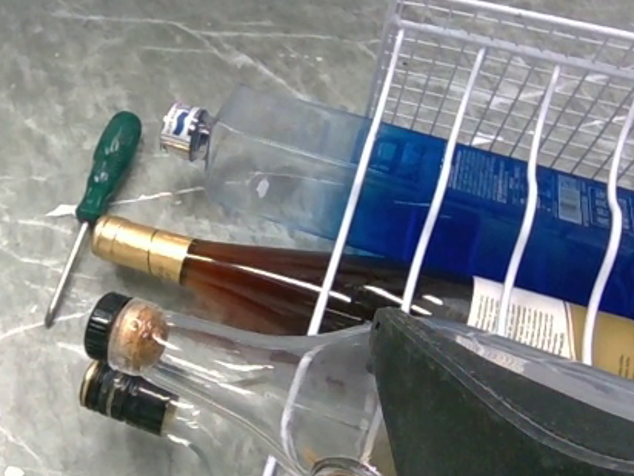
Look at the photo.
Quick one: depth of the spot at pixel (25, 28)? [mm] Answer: Approximately 522 millimeters.
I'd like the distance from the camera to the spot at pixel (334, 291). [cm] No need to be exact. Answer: That's 37 centimeters.
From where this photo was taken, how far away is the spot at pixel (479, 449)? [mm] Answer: It's about 96 millimeters away.
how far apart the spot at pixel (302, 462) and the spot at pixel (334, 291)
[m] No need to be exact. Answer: Roughly 0.15 meters in a straight line.
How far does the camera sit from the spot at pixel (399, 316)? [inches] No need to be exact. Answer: About 5 inches from the camera.
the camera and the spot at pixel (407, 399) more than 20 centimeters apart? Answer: Nope
